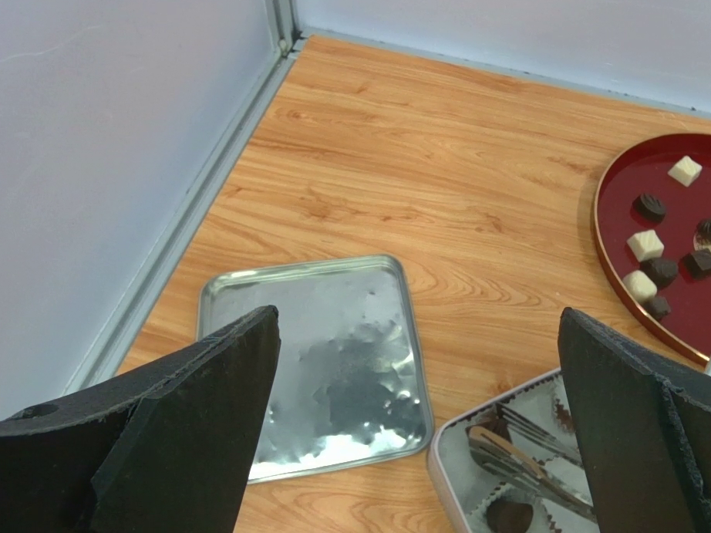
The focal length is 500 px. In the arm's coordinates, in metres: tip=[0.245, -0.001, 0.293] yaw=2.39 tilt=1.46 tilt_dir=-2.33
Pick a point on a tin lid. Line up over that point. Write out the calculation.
Tin lid: pixel (350, 418)
Going straight down, the gripper lands at: (393, 486)
Gap right in the picture ≈ -0.037 m
Gap up in the picture ≈ 0.050 m
Picture right, in the arm's axes = (cos(yaw), sin(yaw)) = (cos(2.39), sin(2.39)) = (-0.731, 0.683)
Picture up, in the arm's axes = (-sin(yaw), cos(yaw)) = (-0.683, -0.731)
Move = gap right × picture right + gap up × picture up = -0.037 × (-0.731, 0.683) + 0.050 × (-0.683, -0.731) = (-0.007, -0.062) m
Goal = tip + move = (0.245, -0.001) + (-0.007, -0.062) = (0.238, -0.063) m
Distance to move = √((-0.007)² + (-0.062)²) = 0.062 m
Lined up to begin with (within 0.02 m)? 0.062 ≥ 0.02, so no
